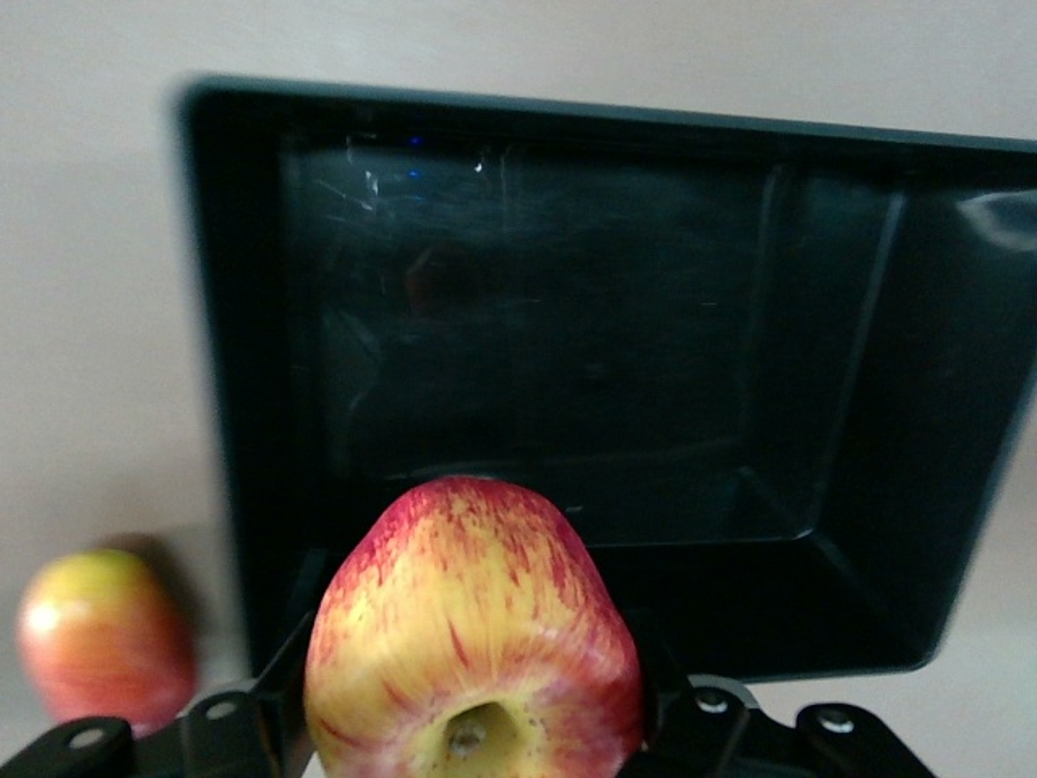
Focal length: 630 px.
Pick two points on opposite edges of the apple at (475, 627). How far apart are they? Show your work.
Physical size ~ 6.2 cm
Edges: (313, 627), (626, 627)
Size in pixels = 626 - 313 = 313 px
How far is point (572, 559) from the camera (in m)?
0.130
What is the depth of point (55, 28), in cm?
24.7
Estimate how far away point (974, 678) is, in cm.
47.8
